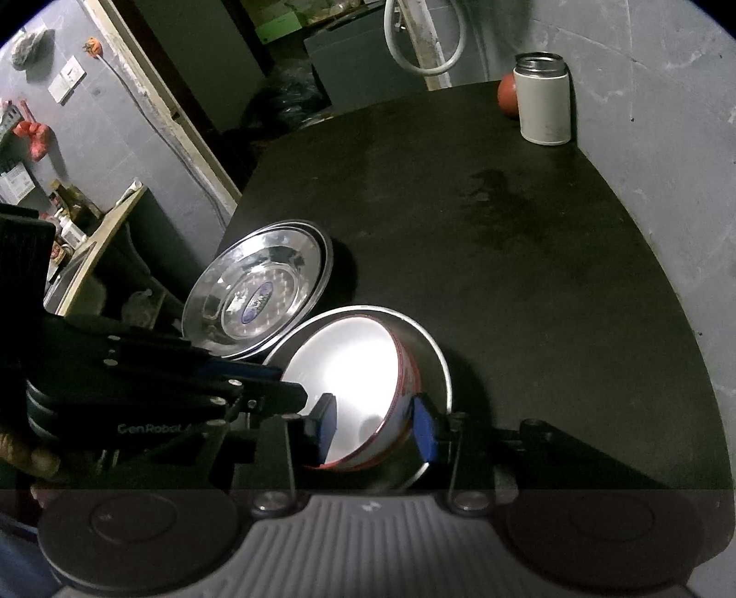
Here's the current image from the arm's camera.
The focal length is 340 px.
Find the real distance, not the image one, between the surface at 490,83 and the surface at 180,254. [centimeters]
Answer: 118.6 cm.
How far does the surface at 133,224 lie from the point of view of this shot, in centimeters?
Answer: 98.0 cm.
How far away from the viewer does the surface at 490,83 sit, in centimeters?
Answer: 46.9 cm.
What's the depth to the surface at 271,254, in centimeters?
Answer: 33.8 cm.
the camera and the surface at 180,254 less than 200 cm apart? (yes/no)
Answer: Yes.
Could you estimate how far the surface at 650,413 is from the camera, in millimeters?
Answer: 158 mm.
